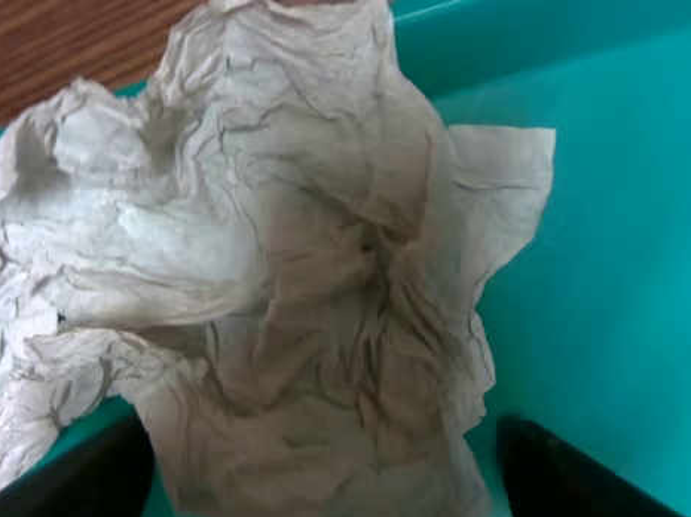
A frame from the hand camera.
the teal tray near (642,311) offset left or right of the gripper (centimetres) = right by 6
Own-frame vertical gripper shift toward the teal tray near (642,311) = up
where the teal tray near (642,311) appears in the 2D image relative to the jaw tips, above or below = above
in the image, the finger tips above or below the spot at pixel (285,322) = below
